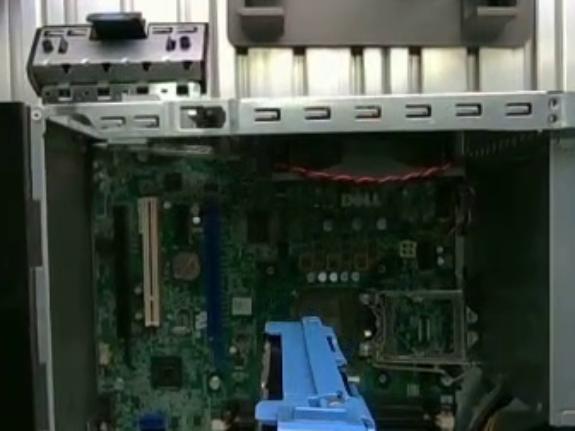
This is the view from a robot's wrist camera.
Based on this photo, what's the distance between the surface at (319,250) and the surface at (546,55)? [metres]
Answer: It's about 0.206 metres.
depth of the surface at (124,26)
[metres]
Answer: About 0.337 metres.
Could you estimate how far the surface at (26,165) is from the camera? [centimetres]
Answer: It's about 30.1 centimetres away.
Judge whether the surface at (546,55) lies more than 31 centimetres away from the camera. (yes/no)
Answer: Yes.
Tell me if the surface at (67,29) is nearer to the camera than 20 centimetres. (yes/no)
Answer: No.
